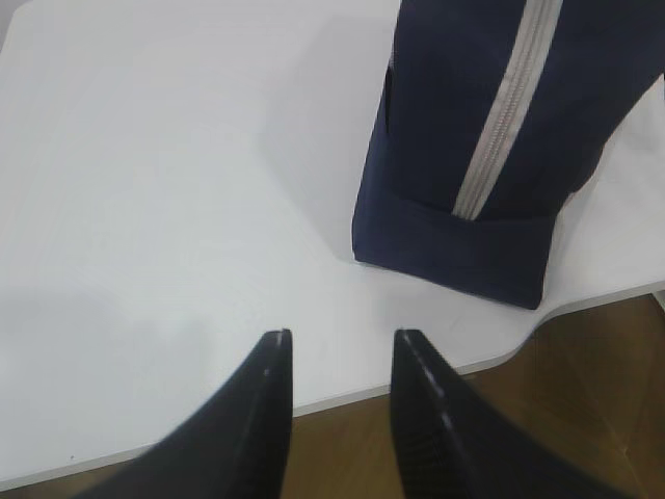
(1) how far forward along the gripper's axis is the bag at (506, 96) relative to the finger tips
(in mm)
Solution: 144 mm
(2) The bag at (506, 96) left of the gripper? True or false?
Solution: False
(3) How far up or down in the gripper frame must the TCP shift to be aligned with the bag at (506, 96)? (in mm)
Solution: Up 46 mm
